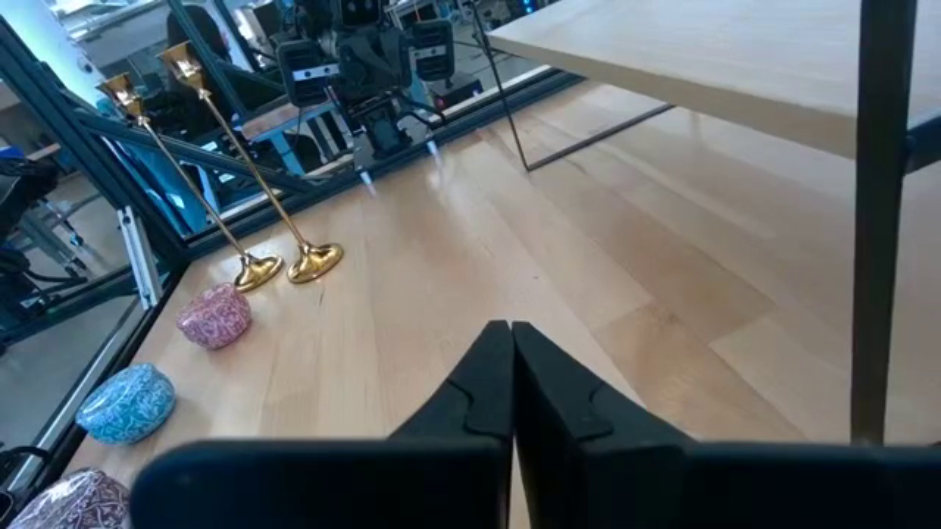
the gold sticks at (x=313, y=263) lateral displacement (inches; positive means right)	-7
